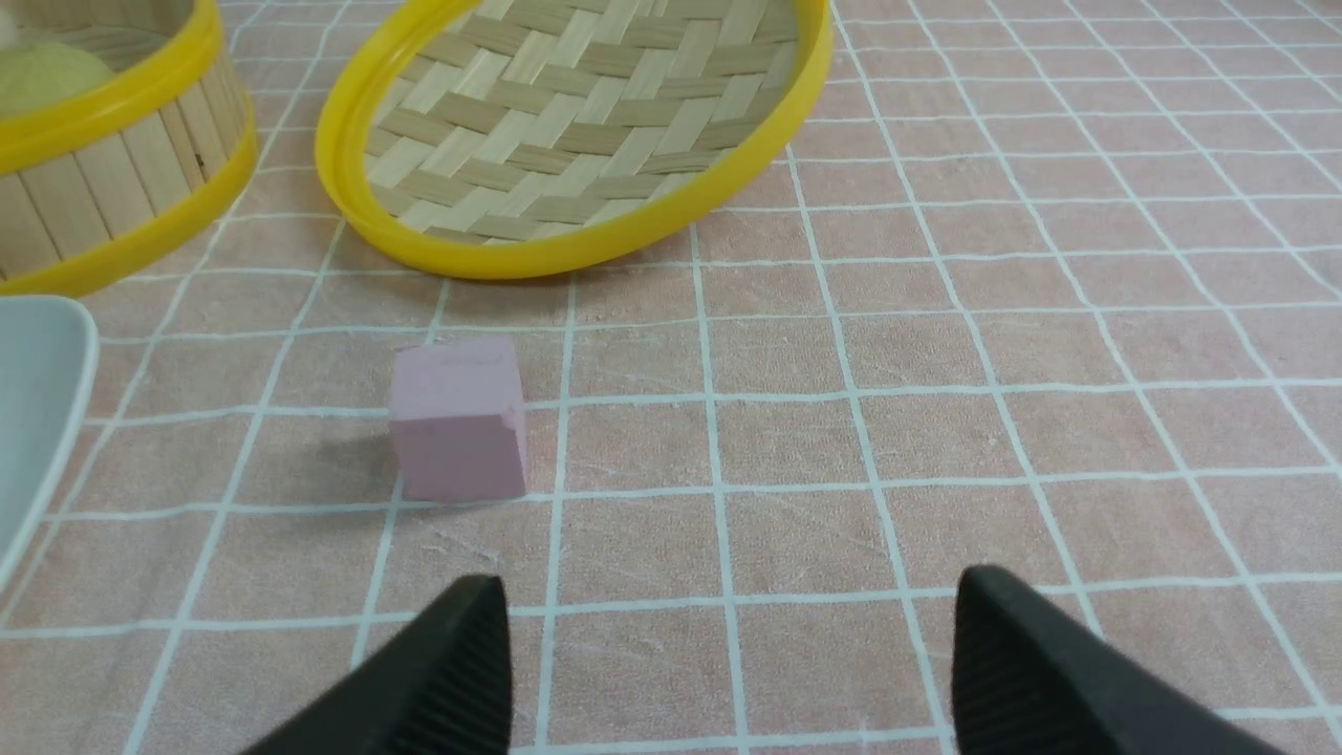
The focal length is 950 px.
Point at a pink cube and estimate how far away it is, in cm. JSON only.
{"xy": [458, 407], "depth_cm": 26.1}
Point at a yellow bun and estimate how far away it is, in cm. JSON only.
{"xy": [53, 71], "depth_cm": 35.5}
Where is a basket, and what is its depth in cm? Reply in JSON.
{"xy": [542, 127], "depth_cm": 41.4}
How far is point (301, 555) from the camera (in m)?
0.266
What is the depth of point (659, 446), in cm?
29.7
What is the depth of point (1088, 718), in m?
0.082
